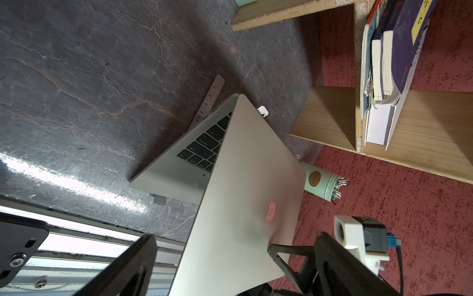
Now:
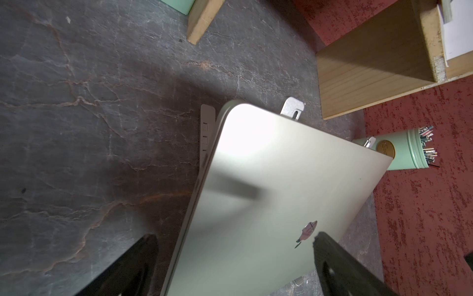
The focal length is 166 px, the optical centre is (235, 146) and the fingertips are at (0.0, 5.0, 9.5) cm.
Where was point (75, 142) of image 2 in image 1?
[140, 52]
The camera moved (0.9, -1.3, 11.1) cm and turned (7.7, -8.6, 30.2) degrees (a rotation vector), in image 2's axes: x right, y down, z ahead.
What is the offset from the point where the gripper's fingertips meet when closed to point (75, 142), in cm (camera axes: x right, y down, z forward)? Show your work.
Same point in image 1: (140, 52)
Lens distortion: small
Without the rotation = (140, 52) rotated by (-7.7, 8.6, -30.2) degrees = (149, 131)
Shift in x = 149 - 75 = 74 px
Pixels from centre = 149 - 235 = -86 px
Depth = (focal length * move right - pixels from centre * move ahead) / shift = (166 * 0.9 - (-86) * 11.1) / 74 = (149.4 - (-954.6)) / 74 = 1104 / 74 = 14.9 cm
Right of the camera = (x - centre x) * depth / focal length = (75 - 235) * 14.9 / 166 = -14.4 cm
Down from the camera = (y - centre y) * depth / focal length = (142 - 146) * 14.9 / 166 = -0.4 cm
From the fingertips = (right, down, depth) - fingertips = (-14.4, -0.4, 14.9) - (0.0, 5.0, 9.5) = (-14.4, -5.4, 5.4) cm
Would closing now pinch that exact spot? no
